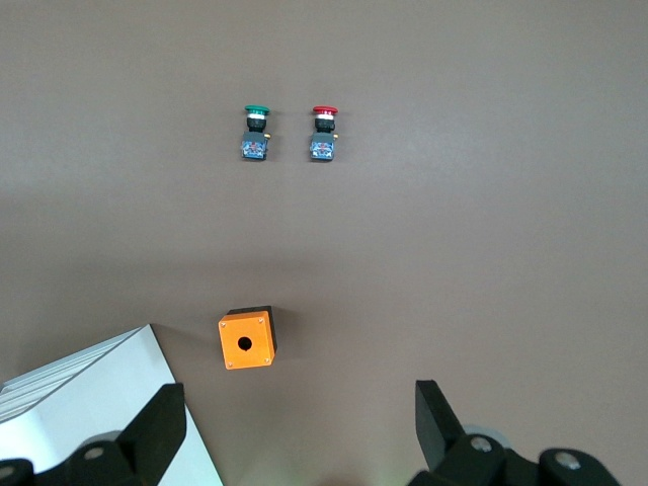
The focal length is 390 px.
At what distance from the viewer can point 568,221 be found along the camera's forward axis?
24.38 inches

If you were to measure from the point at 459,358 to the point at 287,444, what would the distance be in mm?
335

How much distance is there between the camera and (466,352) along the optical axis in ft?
2.14

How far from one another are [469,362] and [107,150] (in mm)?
688

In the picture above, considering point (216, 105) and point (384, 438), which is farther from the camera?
point (384, 438)

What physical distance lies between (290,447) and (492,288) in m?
0.44

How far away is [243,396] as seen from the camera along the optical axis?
67.5cm

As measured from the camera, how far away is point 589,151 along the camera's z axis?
60.4 centimetres

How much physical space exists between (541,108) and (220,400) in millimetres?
708

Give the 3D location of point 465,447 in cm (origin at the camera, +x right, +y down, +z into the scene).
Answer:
(3.7, 5.4, 10.3)

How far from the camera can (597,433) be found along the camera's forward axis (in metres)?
0.67

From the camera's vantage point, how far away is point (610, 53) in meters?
0.58

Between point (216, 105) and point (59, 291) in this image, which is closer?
point (216, 105)

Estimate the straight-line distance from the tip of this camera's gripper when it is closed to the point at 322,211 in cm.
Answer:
47.9

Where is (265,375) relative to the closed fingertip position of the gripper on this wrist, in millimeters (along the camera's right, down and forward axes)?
(-93, 164, 505)

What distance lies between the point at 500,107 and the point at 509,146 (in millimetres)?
61

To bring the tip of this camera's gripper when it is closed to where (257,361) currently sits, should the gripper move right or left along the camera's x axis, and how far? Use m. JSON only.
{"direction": "left", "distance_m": 0.094}

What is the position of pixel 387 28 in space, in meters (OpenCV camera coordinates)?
(0.092, -0.326, 0.588)

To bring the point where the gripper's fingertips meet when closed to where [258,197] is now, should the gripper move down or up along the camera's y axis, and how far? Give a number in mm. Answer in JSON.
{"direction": "up", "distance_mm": 135}

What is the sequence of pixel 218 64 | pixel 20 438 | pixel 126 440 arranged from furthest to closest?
pixel 218 64 > pixel 20 438 > pixel 126 440

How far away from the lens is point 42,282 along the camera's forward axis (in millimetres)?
655

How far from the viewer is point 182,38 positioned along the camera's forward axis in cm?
59.9

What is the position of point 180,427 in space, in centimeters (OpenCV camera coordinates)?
(-5.4, 6.7, 14.3)

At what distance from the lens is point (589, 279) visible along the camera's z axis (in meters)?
0.63

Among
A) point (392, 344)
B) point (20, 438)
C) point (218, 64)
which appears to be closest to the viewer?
point (20, 438)

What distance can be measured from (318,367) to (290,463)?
0.622ft

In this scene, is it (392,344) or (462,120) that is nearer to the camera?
(462,120)
